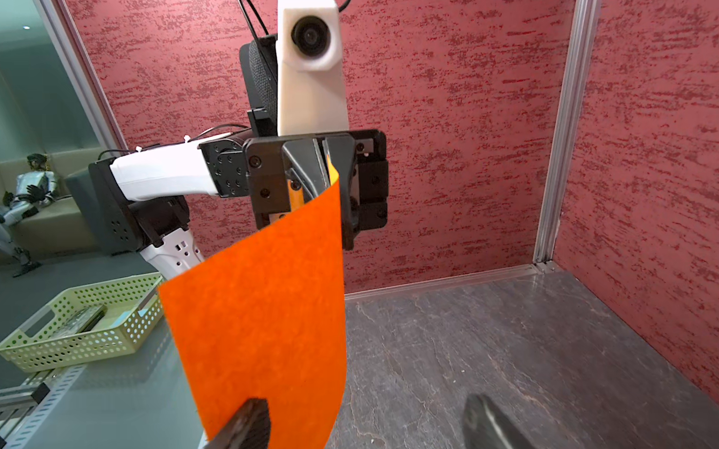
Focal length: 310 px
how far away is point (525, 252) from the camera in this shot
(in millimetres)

About 903 mm

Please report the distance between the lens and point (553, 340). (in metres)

About 0.624 m

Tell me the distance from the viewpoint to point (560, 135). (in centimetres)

About 74.8 cm

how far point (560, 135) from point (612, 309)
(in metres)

About 0.394 m

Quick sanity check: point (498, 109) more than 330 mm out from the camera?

Yes

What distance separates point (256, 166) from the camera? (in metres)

About 0.205 m

